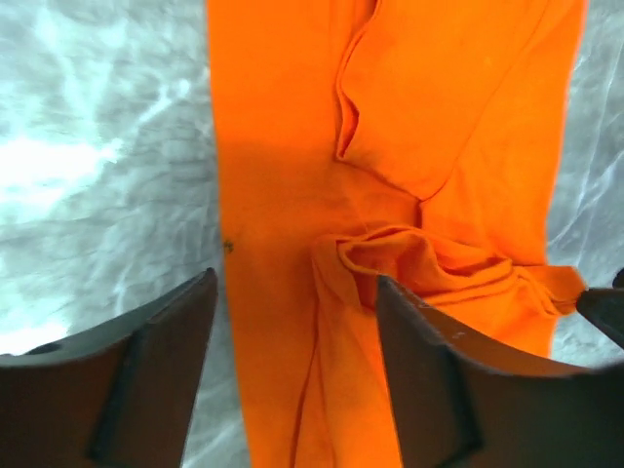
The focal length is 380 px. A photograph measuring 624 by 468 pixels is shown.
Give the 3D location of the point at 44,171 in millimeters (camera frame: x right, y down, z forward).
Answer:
(-102, -25, 145)

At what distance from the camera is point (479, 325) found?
0.201 metres

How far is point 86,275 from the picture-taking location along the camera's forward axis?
0.510 ft

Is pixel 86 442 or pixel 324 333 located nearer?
pixel 86 442

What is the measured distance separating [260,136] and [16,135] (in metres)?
0.093

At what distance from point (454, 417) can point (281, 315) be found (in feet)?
0.415

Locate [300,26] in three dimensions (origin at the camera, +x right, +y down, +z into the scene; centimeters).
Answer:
(-0.4, -9.6, 17.3)

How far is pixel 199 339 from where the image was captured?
127mm

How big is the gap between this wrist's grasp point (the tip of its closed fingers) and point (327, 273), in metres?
0.033

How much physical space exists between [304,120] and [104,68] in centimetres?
8.5

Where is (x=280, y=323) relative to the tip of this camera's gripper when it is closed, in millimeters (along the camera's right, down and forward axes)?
(-9, 25, 39)

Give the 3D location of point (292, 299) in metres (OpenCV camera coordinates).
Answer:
(-0.009, 0.031, 0.188)

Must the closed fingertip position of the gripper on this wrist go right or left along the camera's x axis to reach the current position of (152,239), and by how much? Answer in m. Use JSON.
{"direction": "left", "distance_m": 0.062}

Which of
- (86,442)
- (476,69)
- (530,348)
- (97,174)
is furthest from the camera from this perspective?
(530,348)

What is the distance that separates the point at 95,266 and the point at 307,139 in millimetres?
109

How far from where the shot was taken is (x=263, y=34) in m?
0.168

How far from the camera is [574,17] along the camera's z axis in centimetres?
23.7

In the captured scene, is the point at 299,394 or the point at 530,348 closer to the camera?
the point at 299,394

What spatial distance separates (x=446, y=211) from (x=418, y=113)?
2.23 inches

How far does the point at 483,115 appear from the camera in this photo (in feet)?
0.723

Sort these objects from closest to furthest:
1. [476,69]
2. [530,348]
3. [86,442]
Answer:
[86,442], [476,69], [530,348]

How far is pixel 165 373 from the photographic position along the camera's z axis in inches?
3.88

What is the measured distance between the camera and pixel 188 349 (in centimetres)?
11.6

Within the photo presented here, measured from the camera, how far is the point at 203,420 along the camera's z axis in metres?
0.185

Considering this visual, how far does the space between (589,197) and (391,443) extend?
23.5 cm

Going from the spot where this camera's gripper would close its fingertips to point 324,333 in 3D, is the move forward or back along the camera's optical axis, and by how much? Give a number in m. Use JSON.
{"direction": "forward", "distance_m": 0.037}
